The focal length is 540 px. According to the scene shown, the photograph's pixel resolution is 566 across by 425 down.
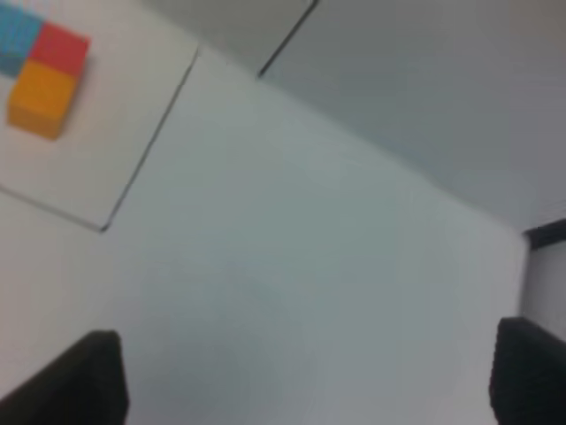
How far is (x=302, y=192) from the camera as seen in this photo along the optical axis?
60.1 cm

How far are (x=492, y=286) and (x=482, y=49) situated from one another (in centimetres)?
31.7

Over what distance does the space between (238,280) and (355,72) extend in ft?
0.814

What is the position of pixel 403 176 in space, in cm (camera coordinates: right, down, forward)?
(15.0, -4.6, 68.1)

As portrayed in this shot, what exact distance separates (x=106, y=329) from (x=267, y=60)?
1.065 ft

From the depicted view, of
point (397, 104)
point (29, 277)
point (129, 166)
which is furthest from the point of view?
point (397, 104)

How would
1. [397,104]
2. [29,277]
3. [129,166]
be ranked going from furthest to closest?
1. [397,104]
2. [129,166]
3. [29,277]

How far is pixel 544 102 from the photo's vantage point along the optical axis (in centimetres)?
53.6

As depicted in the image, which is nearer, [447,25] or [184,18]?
[447,25]

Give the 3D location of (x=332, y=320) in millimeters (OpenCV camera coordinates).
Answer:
(50, 112, 564)

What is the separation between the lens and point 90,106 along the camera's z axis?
52.1 centimetres

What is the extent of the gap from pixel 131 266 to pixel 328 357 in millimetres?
215

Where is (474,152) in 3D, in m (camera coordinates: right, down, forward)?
(0.219, -0.070, 0.627)

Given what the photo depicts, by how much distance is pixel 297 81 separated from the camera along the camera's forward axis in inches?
23.69

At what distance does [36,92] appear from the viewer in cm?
46.1

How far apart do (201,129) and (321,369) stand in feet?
0.903

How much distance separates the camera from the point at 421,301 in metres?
0.626

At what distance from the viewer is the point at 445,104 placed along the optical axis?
0.572 m

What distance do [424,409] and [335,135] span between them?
0.323 m

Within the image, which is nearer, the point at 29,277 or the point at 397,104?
the point at 29,277

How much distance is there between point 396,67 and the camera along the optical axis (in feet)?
1.796

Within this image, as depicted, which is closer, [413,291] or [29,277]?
[29,277]

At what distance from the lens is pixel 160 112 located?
1.811 feet
